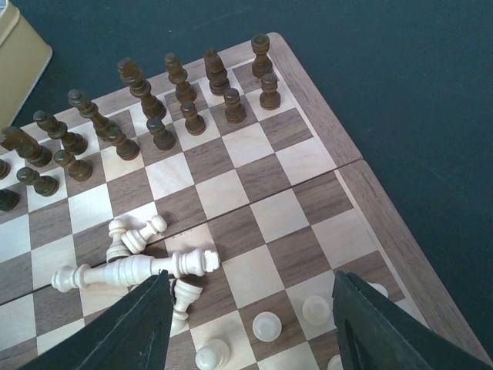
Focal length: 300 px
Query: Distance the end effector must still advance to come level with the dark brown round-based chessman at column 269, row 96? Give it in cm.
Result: Approximately 15.7 cm.
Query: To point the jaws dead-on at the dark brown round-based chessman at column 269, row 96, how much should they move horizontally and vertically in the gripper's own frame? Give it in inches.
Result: Right 0.5 in, then up 1.3 in.
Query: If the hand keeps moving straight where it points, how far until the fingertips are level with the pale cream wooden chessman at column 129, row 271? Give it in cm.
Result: Approximately 6.3 cm.
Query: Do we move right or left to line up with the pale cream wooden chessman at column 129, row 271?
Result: Left.
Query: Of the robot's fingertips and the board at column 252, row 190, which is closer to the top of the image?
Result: The board at column 252, row 190.
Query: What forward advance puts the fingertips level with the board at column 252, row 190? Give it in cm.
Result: Approximately 11.3 cm.
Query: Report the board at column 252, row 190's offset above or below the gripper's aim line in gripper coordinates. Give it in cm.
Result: Down 2.1 cm.
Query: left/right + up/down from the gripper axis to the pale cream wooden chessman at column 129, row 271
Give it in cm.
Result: Left 7.1 cm, then down 5.0 cm.
